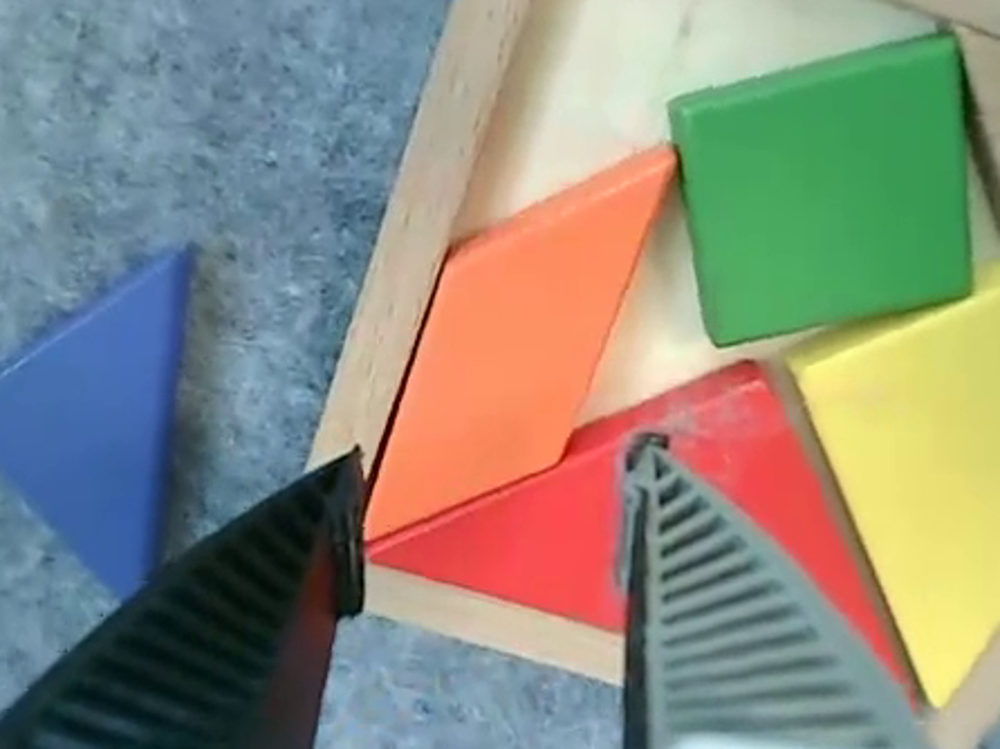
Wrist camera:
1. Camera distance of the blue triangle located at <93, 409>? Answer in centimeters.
Roughly 15.2 cm.
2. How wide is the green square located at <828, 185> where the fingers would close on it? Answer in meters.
Looks like 0.036 m.
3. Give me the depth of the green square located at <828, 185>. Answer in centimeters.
I'd say 13.3 cm.
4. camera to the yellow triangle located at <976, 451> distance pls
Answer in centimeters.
Around 14.6 cm.
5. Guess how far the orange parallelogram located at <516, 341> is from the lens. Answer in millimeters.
Roughly 144 mm from the viewpoint.
